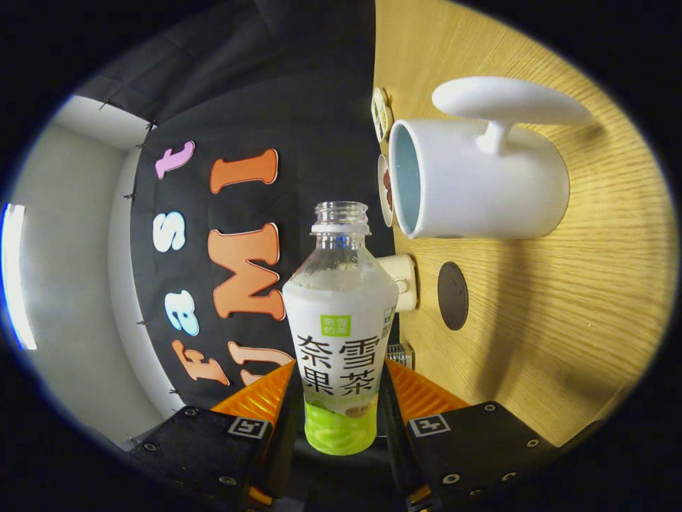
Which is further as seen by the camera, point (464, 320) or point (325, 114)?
point (325, 114)

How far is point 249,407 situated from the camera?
0.078 meters

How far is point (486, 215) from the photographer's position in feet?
0.260

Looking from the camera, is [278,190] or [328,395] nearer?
[328,395]

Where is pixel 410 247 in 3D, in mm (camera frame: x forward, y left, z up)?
(440, -135, 19)

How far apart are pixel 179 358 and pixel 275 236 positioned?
3.048ft

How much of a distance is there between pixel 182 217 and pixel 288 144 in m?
0.555

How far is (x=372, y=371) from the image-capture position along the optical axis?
0.338ft

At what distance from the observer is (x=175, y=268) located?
83.2 centimetres

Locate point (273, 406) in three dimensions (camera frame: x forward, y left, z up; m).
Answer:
(0.082, 0.031, -0.079)

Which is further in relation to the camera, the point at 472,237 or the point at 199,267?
the point at 199,267

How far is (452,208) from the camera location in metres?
0.079

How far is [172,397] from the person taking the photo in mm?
929

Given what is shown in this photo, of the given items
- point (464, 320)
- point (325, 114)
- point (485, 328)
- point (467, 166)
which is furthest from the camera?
point (325, 114)

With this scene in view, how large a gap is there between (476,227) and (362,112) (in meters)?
0.848

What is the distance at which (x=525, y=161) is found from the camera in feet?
0.208

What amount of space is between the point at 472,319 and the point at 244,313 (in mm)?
771

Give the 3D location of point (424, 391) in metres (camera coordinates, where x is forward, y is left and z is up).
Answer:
(0.091, -0.041, -0.076)

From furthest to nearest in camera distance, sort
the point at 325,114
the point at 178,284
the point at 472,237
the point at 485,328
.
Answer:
the point at 178,284, the point at 325,114, the point at 485,328, the point at 472,237

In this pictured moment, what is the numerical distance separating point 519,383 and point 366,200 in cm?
67.3

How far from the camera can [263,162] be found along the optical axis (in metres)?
0.747

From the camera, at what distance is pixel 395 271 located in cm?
39.7

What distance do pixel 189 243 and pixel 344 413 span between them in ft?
3.136
